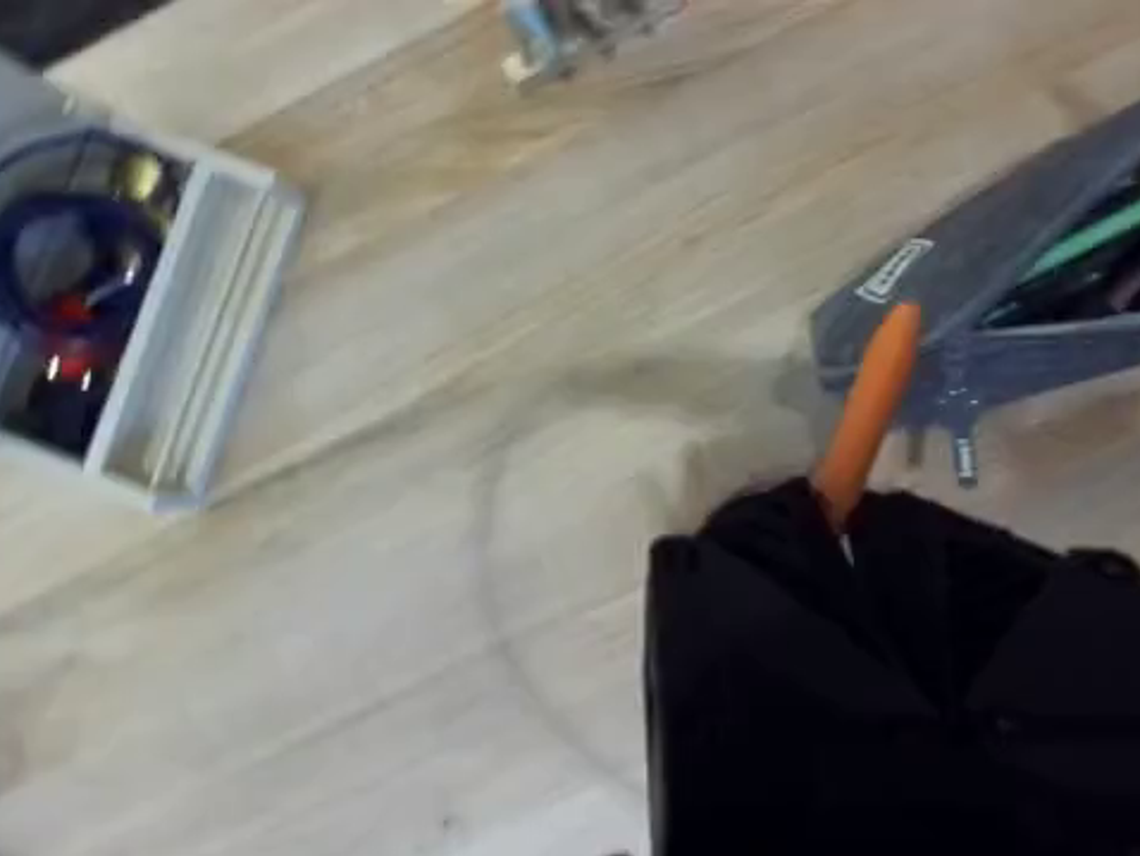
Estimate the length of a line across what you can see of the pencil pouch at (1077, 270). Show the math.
Physical size ≈ 10.4 cm
Edge pixels: (1019, 165), (1130, 365)
Apparent size = sqrt((1130 - 1019)^2 + (365 - 165)^2) = 229 px
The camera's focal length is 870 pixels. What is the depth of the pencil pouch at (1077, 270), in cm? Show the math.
Depth = focal length * physical size / apparent size = 870 * 10.4 / 229 = 39.5 cm
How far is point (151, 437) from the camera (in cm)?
47.3
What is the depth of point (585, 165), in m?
0.48
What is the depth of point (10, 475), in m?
0.50
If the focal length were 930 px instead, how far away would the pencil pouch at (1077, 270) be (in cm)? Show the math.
Depth = focal length * physical size / apparent size = 930 * 10.4 / 229 = 42.2 cm
